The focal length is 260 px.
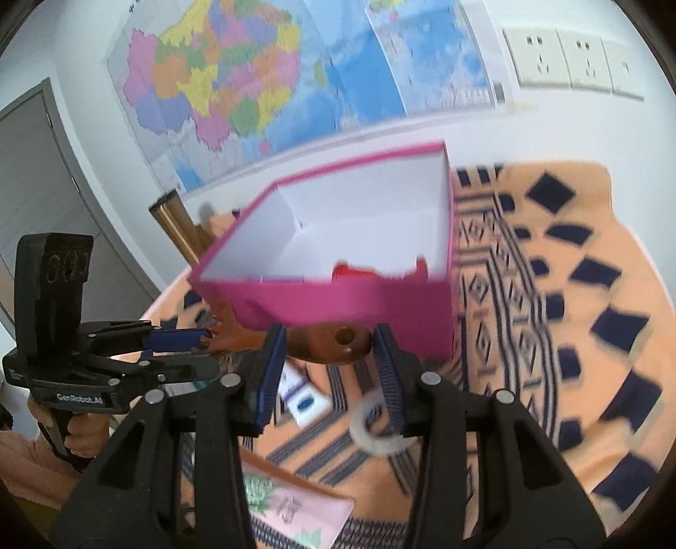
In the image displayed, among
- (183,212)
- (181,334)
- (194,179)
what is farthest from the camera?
(194,179)

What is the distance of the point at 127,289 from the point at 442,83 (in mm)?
1629

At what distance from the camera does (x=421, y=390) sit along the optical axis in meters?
0.07

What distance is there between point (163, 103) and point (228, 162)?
26.9 cm

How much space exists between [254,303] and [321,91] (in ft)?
1.07

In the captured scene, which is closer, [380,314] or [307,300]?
[380,314]

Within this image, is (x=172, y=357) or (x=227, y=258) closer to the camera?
(x=172, y=357)

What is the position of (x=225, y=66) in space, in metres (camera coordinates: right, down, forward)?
(-0.192, -0.372, 0.353)

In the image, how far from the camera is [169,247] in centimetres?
98.9

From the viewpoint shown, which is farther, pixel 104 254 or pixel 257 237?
pixel 104 254

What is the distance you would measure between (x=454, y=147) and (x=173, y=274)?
1.34 m

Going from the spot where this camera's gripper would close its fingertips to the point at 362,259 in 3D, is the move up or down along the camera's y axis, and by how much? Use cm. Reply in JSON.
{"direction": "up", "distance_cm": 4.5}

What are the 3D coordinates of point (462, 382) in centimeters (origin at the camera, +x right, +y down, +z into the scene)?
(10.7, 9.4, 17.2)

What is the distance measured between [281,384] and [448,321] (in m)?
0.16

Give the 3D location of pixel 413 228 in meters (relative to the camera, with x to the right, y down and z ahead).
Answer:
(0.120, -0.051, 0.350)

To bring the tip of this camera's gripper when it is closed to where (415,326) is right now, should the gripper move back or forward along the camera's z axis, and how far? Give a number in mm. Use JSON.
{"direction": "forward", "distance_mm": 49}

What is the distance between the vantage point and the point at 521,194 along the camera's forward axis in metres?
0.28

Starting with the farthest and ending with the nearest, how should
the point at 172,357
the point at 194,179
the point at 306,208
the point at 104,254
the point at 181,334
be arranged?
the point at 104,254 → the point at 194,179 → the point at 306,208 → the point at 181,334 → the point at 172,357

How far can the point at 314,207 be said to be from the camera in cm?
44.3

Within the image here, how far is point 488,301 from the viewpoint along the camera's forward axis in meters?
0.22

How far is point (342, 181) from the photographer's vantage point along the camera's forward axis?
15.10 inches

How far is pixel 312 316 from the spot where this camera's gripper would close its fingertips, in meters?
0.09

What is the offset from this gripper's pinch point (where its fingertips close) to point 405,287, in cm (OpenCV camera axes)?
(4.6, -2.3, 2.3)

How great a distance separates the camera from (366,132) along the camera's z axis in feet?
1.19

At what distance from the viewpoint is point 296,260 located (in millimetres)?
409

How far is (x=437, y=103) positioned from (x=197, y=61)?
0.47m

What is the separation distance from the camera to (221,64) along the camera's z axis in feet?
1.15
